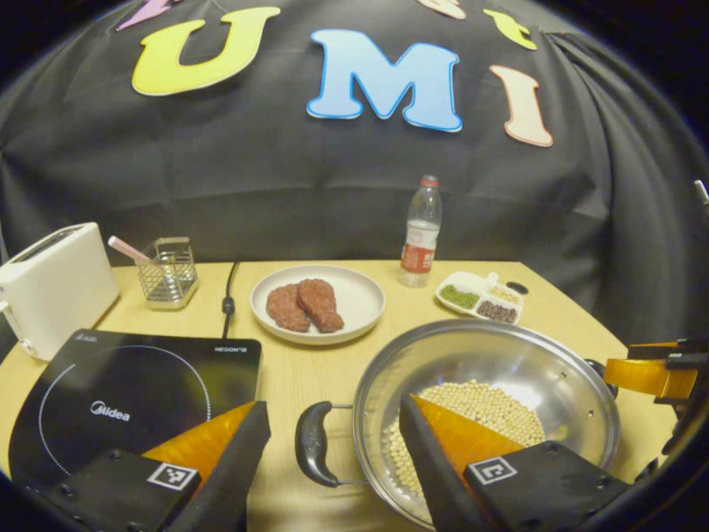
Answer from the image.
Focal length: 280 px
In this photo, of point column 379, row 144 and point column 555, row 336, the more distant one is point column 379, row 144.
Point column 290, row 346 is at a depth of 34.1 cm.
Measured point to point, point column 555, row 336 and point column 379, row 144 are 55.0 cm apart.
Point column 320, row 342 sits 33.1 cm from the camera.
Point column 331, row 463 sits 18.5 cm from the camera.
